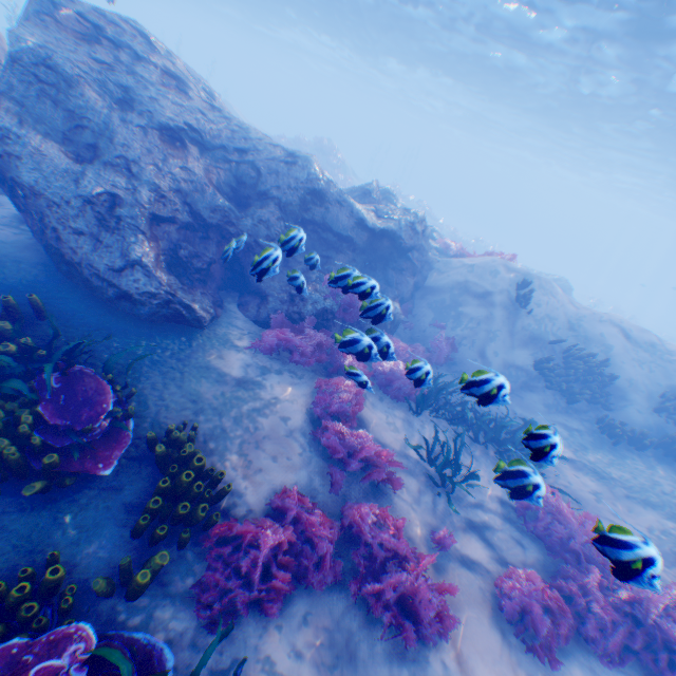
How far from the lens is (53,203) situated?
5797 mm

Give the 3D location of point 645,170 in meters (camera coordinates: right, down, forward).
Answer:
(29.75, -16.18, 32.66)

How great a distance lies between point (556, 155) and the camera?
42594mm

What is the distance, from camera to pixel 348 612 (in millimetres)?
4453

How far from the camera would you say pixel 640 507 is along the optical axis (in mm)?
8016

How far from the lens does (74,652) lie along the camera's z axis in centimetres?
277

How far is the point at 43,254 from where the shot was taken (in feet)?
20.8

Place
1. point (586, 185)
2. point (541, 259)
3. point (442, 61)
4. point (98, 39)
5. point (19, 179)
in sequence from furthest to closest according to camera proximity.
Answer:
point (541, 259), point (586, 185), point (442, 61), point (98, 39), point (19, 179)

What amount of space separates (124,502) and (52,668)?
5.83ft

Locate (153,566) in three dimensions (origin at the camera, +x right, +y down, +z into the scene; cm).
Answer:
(-204, 253, 373)

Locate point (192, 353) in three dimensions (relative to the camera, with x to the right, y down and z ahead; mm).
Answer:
(-2701, 285, 6285)

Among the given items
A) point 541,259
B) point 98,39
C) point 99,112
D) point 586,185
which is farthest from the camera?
point 541,259

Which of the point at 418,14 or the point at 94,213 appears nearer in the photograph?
the point at 94,213

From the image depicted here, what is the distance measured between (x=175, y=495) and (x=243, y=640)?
181 centimetres

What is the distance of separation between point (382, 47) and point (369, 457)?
35.6 m

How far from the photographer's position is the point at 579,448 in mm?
9695

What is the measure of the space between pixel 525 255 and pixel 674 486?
5606cm

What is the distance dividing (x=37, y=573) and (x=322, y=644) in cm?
325

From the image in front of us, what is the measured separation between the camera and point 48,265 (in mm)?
6160

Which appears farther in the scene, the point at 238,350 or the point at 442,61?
the point at 442,61

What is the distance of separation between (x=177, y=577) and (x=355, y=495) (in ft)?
9.14

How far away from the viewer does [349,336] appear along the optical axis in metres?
5.30

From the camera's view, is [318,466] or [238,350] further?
[238,350]
